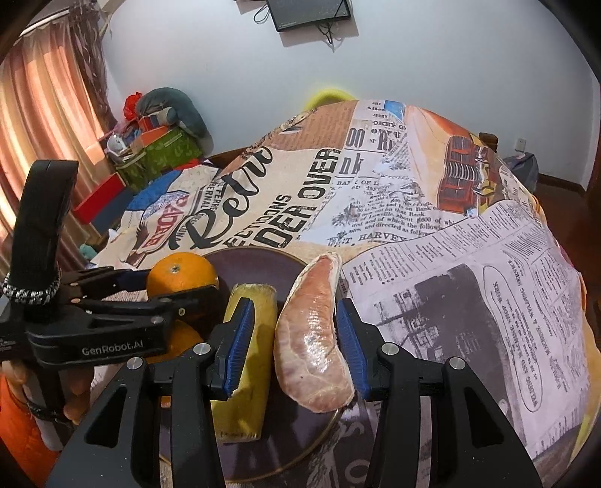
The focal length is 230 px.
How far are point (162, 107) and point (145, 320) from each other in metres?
1.661

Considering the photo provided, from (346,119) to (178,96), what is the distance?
4.469 ft

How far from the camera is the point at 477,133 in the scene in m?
0.927

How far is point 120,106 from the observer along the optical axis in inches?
51.85

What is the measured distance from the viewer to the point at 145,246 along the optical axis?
0.959ft

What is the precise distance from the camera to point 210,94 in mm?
1215

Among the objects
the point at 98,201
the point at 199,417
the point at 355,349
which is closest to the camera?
the point at 199,417

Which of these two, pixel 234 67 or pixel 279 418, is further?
pixel 234 67

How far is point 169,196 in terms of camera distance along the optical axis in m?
0.828

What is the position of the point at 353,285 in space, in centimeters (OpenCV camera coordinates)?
(4.5, 2.8, 17.1)

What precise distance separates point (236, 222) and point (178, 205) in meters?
0.124

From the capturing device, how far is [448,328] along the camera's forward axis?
0.413 feet

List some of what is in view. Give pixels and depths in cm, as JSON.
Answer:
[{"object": "newsprint tablecloth", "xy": [470, 282], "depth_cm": 14.1}, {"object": "pomelo wedge", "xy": [314, 334], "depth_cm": 12.8}]

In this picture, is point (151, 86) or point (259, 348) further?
point (151, 86)

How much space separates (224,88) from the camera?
3.842 ft

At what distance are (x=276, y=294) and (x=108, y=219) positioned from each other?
1057 millimetres

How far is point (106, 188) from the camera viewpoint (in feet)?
2.552

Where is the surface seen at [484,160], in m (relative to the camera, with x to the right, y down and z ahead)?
(0.318, -0.148, 0.269)
